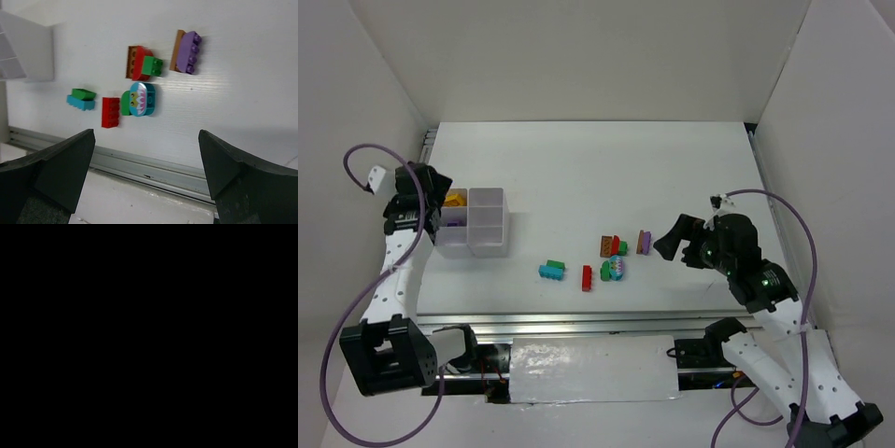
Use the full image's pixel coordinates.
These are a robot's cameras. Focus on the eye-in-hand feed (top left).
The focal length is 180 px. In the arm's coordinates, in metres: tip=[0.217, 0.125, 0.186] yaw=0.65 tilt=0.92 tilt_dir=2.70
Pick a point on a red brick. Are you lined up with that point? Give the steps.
Red brick: at (110, 112)
Going straight down, the gripper lands at: (206, 114)
Offset right in the picture ≈ -0.187 m
Offset up in the picture ≈ -0.005 m
Picture right, in the arm's axes = (cos(yaw), sin(yaw)) = (cos(0.65), sin(0.65)) = (0.796, 0.605)
Picture up, in the arm's axes = (-sin(yaw), cos(yaw)) = (-0.605, 0.796)
Move = offset right × picture right + offset up × picture up = -0.187 × (0.796, 0.605) + (-0.005) × (-0.605, 0.796) = (-0.146, -0.117) m
Goal = tip + move = (0.217, 0.125) + (-0.146, -0.117) = (0.071, 0.008) m
Distance to move = √((-0.146)² + (-0.117)²) = 0.187 m
Lined up (within 0.02 m)? 0.187 ≥ 0.02, so no
